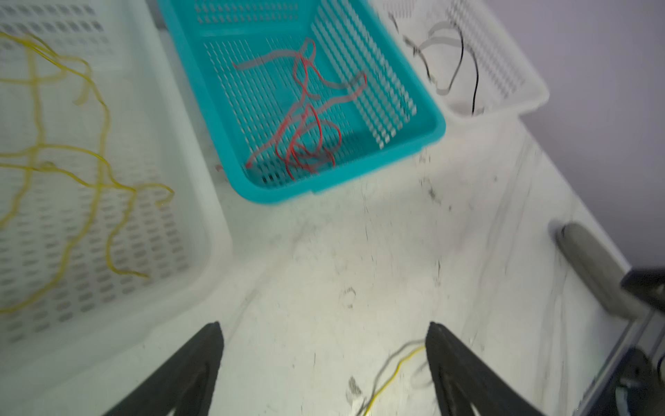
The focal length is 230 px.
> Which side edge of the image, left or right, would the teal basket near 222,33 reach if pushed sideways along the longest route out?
Right.
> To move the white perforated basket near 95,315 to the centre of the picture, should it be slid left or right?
Right.
